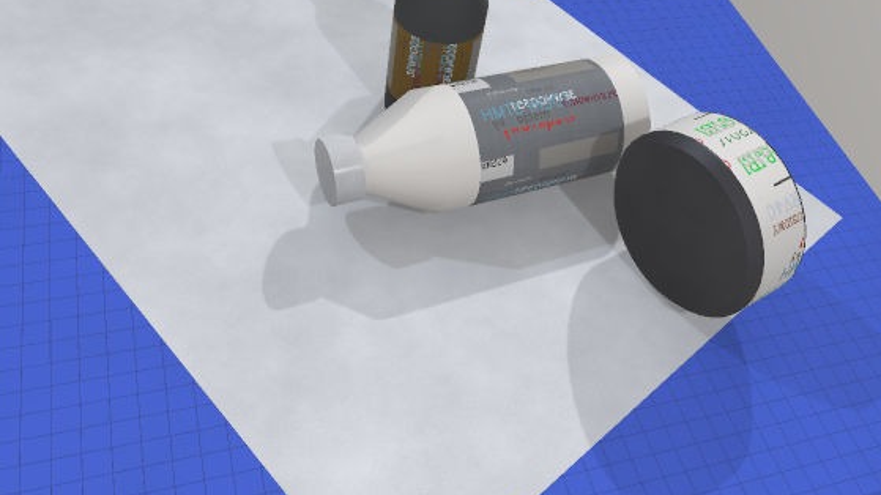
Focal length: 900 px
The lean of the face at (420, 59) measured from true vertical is 0 deg.
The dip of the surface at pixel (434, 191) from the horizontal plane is 86 deg.
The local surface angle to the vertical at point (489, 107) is 76 deg.
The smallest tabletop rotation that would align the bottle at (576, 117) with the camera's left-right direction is 23 deg.
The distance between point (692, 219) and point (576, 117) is 7.3 centimeters.
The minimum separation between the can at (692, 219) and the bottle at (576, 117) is 0.9 centimeters.
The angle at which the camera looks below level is 51 deg.
